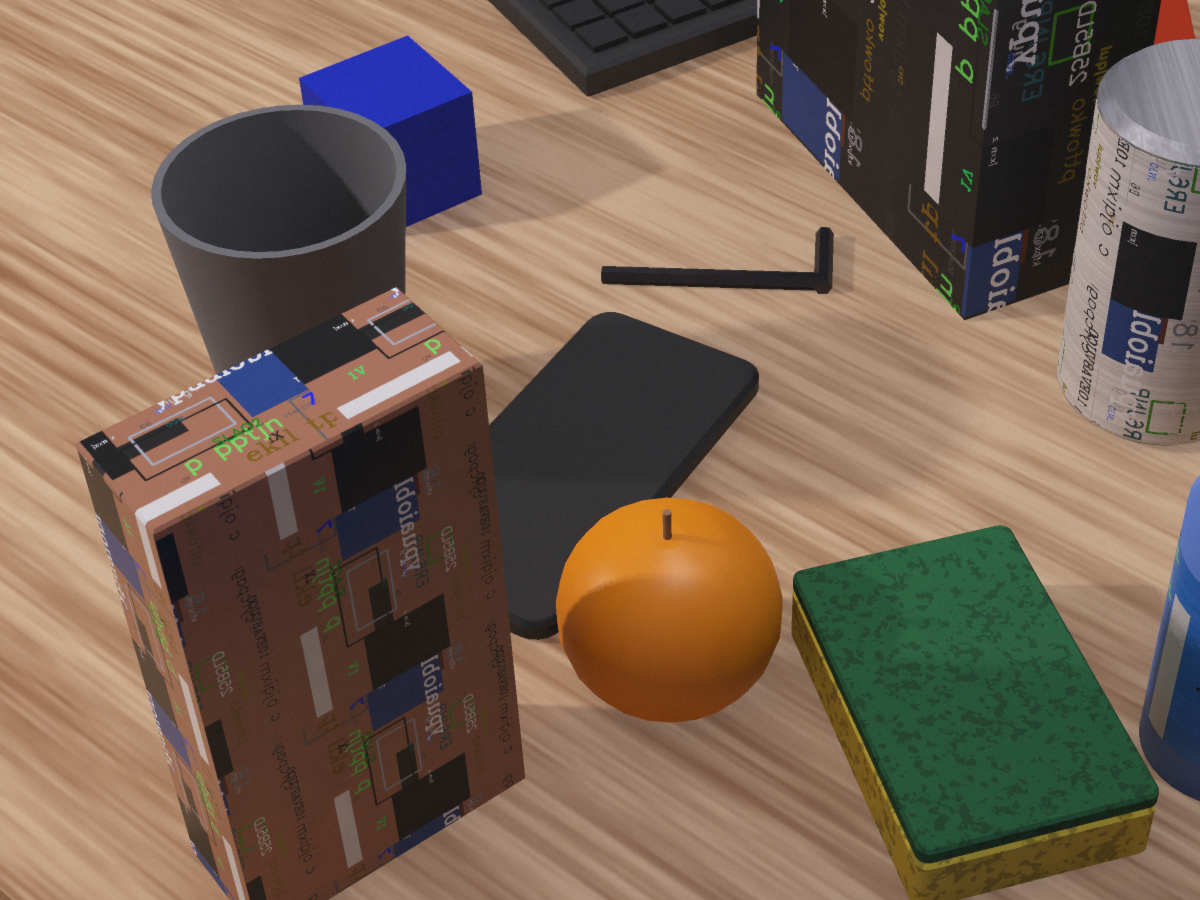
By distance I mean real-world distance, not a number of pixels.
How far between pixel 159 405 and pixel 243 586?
0.047 m

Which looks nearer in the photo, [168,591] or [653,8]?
[168,591]

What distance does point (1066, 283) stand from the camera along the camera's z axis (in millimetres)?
778

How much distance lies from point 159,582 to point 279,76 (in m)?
0.445

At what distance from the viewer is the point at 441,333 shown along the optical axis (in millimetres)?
523

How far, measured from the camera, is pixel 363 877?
1.981ft

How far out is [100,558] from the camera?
2.294ft

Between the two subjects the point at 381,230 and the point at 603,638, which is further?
the point at 381,230

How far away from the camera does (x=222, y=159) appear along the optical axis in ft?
2.263

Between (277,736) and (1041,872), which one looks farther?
(1041,872)

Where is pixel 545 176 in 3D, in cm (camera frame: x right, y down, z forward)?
(-2.1, -10.7, 83.9)

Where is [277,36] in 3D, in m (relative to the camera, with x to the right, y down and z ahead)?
(-0.138, -0.177, 0.919)

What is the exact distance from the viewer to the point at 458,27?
91.8 cm

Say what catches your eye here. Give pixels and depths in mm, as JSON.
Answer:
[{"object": "box", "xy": [318, 598], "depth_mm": 525}, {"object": "sponge", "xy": [969, 716], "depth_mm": 603}]

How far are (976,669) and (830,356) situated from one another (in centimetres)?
17.3

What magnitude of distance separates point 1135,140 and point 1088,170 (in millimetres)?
33

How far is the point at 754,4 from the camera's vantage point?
89.7cm

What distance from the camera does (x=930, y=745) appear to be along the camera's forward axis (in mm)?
596
